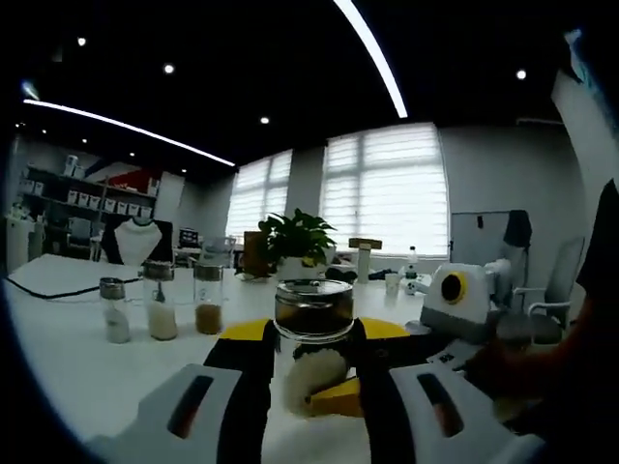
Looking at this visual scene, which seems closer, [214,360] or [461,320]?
[214,360]

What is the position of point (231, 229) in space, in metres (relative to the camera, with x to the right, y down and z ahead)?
(-1.789, -0.020, 4.052)

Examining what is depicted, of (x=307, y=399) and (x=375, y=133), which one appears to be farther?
(x=375, y=133)

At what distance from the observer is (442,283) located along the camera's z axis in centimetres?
15.0

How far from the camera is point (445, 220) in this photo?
1.98m

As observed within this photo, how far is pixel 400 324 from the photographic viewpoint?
41.2cm

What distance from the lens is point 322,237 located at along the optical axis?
959mm

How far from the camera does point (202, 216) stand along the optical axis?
15.958ft

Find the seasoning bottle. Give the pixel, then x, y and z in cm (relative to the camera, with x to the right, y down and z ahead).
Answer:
[312,334], at (-0.1, 5.0, 8.7)

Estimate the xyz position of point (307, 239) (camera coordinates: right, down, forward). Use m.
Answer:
(-0.042, 0.041, 0.950)

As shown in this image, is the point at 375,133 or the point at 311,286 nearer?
the point at 311,286

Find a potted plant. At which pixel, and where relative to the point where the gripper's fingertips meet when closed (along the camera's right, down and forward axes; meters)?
[295,242], offset (-0.095, 0.005, 0.840)

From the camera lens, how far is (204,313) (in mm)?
287

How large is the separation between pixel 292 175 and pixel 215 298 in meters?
3.16

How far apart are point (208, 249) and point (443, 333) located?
2.54 meters

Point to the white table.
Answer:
(87, 357)

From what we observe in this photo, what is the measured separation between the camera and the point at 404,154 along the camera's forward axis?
2.35 meters

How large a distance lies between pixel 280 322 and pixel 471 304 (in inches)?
5.49

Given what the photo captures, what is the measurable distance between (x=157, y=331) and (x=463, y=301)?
1.255 feet

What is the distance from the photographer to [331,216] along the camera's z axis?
282.4 cm
